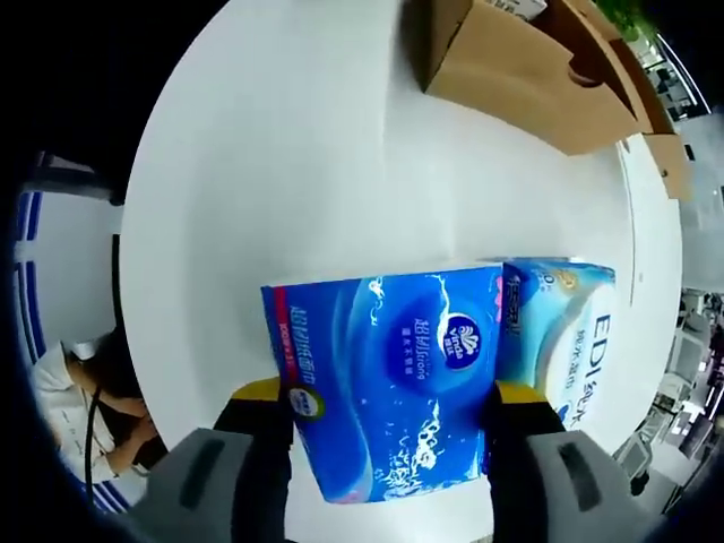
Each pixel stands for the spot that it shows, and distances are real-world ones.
**Please determine how far apart the spot at (x=548, y=377) and the spot at (x=241, y=284) are.**
175 mm

**Compute the depth of the spot at (x=549, y=206) in camera coordinates.**
150 mm

**How far from the spot at (x=376, y=233) is the spot at (x=497, y=151)?**
112 mm

**The spot at (x=432, y=313) or the spot at (x=497, y=151), farther from camera?**
The spot at (x=497, y=151)

**So how far away from us is the spot at (x=548, y=377) in this picture?**
85 mm

